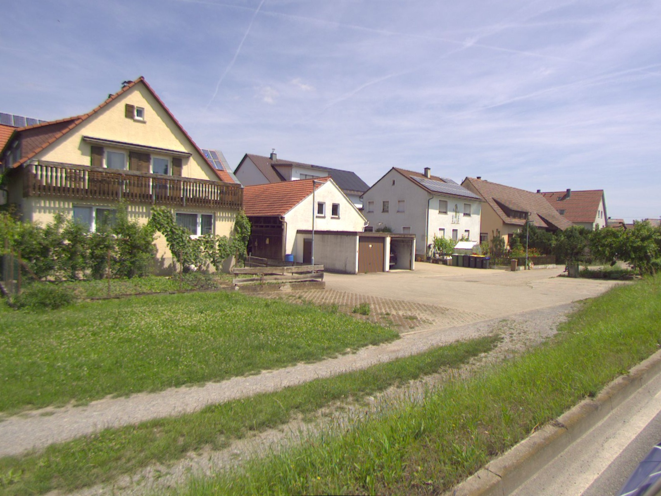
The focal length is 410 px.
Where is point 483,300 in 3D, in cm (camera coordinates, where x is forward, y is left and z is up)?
(1401, -526, -173)

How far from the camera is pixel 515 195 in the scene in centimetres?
5946

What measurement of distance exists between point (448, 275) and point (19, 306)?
21814mm

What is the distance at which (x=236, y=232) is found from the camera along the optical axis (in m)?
21.9

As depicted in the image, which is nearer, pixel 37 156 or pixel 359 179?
pixel 37 156

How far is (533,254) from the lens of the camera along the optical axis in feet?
137

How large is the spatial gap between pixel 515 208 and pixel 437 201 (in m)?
17.3

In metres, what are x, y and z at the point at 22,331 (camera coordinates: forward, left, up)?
(7.49, 5.53, -1.44)

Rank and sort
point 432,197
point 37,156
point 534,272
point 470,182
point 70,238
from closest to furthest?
point 70,238, point 37,156, point 534,272, point 432,197, point 470,182

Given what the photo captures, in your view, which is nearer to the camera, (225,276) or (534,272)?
(225,276)

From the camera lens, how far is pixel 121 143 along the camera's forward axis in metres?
19.7

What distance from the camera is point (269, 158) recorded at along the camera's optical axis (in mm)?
47131

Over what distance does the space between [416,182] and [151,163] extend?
2637 cm

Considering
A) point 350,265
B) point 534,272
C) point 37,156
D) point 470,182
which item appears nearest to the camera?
point 37,156

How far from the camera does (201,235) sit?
2078cm

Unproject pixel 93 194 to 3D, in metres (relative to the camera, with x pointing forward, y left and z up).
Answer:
(17.25, 9.86, 2.13)

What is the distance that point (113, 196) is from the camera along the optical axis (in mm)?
17672

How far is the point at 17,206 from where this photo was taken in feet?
65.6

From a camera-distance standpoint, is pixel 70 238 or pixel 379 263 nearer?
pixel 70 238

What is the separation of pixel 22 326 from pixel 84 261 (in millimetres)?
8669

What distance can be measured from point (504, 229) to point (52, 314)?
50.1 m

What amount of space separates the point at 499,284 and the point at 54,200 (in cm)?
2036

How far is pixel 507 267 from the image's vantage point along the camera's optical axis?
3445 centimetres
